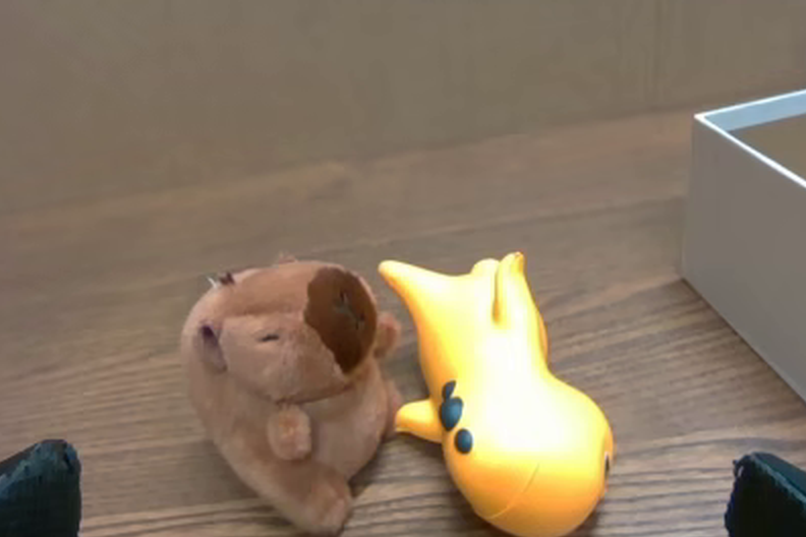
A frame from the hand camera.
What's the actual width across the brown plush animal?
=> 10.1 cm.
What distance is the yellow toy from the camera at?
=> 23.6 cm.
what is distance between the brown plush animal at pixel (290, 338) and the yellow toy at pixel (520, 430)
=> 9.0 cm.
distance from camera to the brown plush animal?
=> 24.6 cm.
